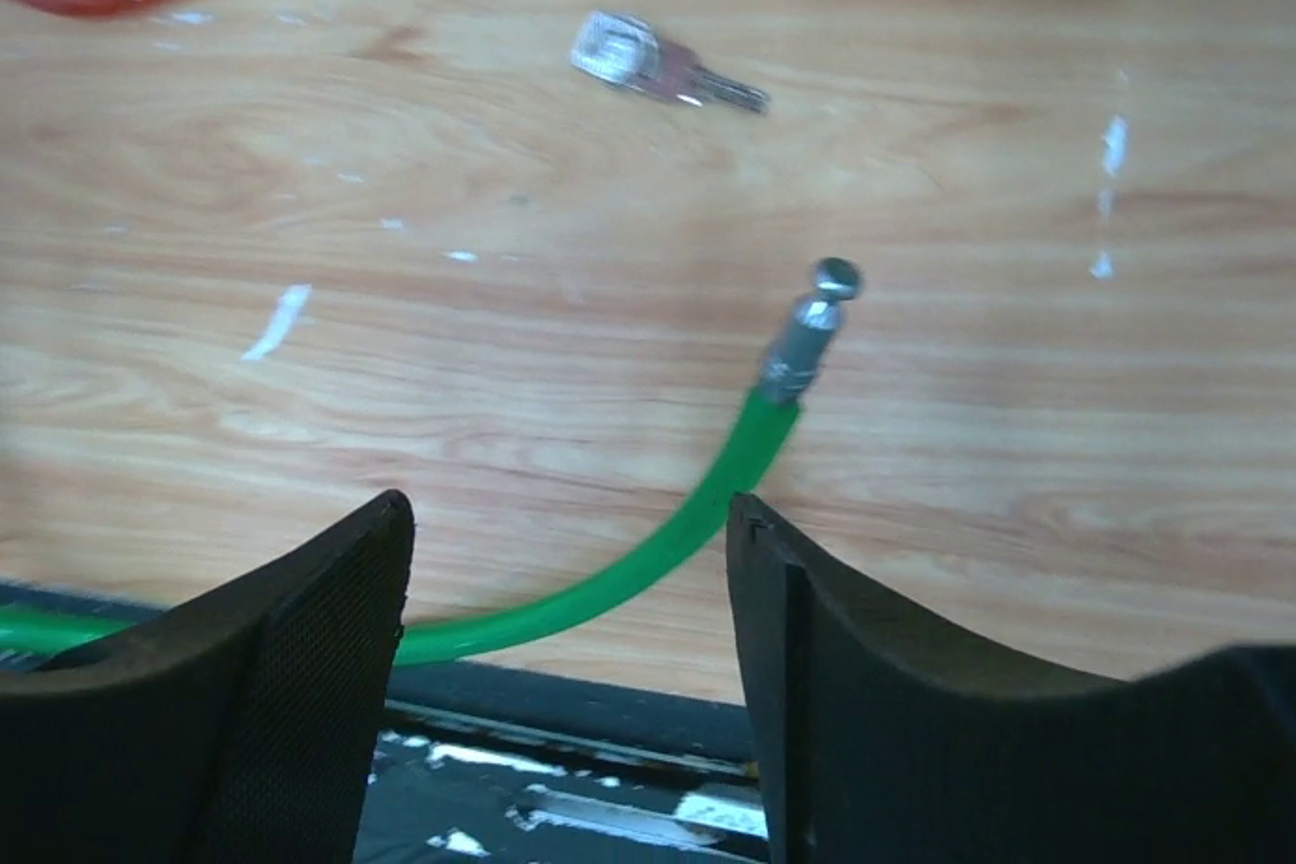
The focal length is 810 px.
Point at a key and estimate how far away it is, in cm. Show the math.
Pixel: (641, 62)
Edge pixels: (580, 30), (732, 106)
Apparent size = sqrt((732 - 580)^2 + (106 - 30)^2) = 170 px
Physical size: about 5.2 cm
Depth = focal length * physical size / apparent size = 810 * 5.2 / 170 = 24.8 cm
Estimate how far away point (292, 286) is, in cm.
27.3
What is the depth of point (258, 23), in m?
0.264
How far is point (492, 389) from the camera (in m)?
0.263
